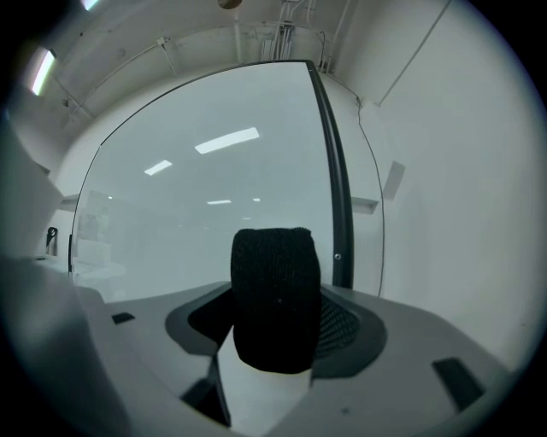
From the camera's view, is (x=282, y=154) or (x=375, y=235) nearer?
(x=282, y=154)

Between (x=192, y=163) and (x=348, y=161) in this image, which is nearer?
(x=192, y=163)

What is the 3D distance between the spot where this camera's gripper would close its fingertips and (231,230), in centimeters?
5.7

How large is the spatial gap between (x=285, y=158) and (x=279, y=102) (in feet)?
0.381

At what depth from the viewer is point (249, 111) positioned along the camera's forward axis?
0.159 metres

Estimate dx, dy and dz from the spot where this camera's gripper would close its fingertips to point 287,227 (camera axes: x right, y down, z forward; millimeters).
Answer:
(19, -46, 8)

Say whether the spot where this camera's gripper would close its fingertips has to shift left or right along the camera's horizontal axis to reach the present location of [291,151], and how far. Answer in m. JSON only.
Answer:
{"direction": "right", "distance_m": 0.025}

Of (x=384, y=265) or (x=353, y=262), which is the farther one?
(x=384, y=265)

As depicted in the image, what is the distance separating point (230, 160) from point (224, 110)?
0.389ft

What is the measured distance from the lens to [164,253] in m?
0.122

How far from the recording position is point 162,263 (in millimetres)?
120

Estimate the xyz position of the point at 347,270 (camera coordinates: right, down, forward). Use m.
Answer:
(0.064, 0.046, 0.101)

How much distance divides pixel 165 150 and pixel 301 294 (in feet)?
0.900

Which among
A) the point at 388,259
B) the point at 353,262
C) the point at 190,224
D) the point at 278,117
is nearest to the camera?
the point at 353,262

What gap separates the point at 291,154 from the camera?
13.3 centimetres

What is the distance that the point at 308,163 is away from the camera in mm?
128

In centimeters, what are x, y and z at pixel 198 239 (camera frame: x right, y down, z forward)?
(-7.9, 2.1, 12.2)

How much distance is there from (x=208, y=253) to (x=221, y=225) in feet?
0.101

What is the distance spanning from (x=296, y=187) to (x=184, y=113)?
0.918ft

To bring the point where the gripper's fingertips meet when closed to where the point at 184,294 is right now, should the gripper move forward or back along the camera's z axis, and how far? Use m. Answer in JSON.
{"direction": "back", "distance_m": 0.043}

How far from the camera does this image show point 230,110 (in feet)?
0.542

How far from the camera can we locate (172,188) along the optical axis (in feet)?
0.462

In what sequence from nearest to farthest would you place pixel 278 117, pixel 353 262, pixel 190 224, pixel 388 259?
pixel 353 262, pixel 190 224, pixel 278 117, pixel 388 259

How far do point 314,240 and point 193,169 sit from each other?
0.543 ft

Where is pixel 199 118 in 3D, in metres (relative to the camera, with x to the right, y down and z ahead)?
(-0.131, -0.176, 0.171)

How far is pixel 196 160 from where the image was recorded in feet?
0.479

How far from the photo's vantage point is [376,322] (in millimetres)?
40
